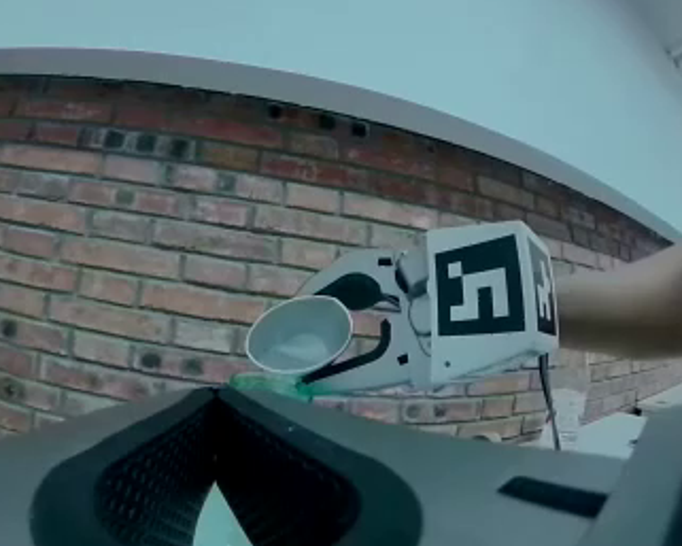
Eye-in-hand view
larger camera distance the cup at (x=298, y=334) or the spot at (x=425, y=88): the spot at (x=425, y=88)
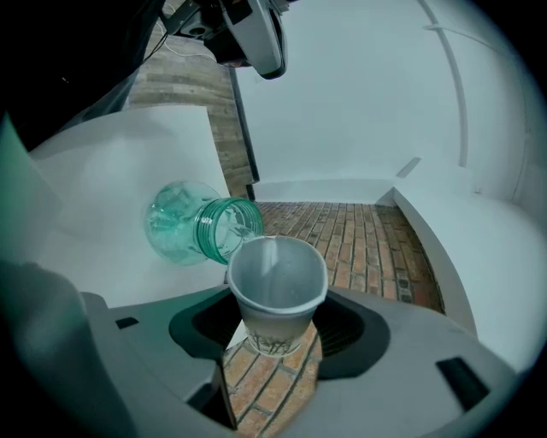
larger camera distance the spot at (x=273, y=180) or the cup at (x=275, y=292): the spot at (x=273, y=180)
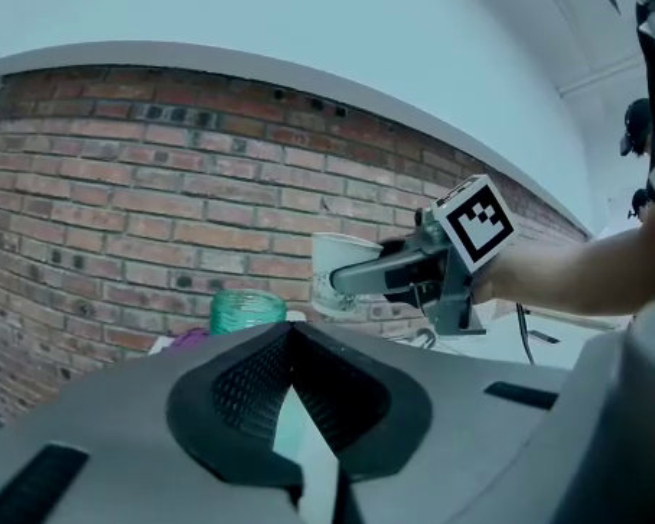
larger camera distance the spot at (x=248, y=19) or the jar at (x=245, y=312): the spot at (x=248, y=19)
